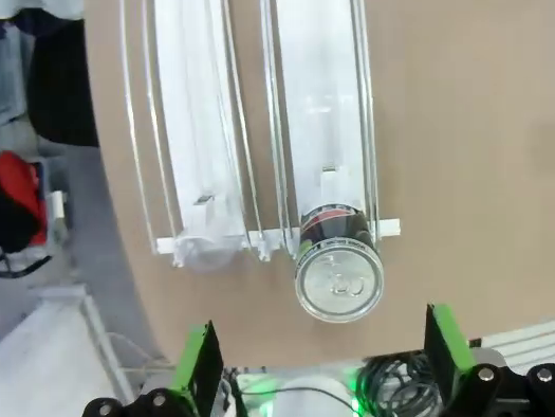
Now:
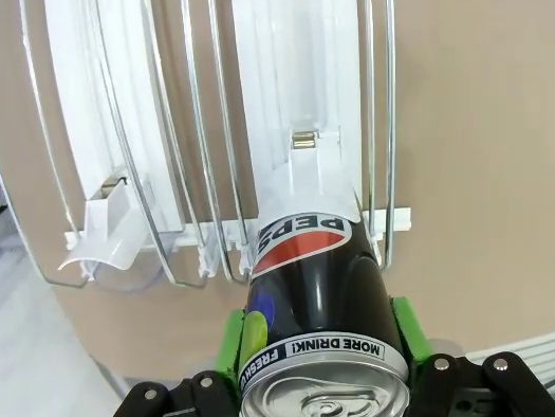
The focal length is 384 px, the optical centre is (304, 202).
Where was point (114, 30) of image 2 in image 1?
[210, 103]
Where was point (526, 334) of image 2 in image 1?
[507, 325]
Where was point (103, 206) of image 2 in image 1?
[202, 209]
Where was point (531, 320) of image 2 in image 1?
[508, 311]
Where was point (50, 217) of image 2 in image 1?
[148, 228]
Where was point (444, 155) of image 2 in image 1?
[419, 181]
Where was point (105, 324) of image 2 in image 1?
[177, 316]
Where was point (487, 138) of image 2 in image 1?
[447, 168]
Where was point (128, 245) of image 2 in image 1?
[218, 234]
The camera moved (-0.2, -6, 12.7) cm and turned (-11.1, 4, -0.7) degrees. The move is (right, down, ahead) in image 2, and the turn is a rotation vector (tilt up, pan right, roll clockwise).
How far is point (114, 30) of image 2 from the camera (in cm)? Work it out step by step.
Same point in image 1: (210, 103)
Lens distortion: too large to triangulate
Estimated depth ≈ 18.3 cm
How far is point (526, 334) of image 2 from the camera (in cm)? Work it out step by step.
Same point in image 1: (507, 325)
Lens distortion: too large to triangulate
Estimated depth ≈ 31.8 cm
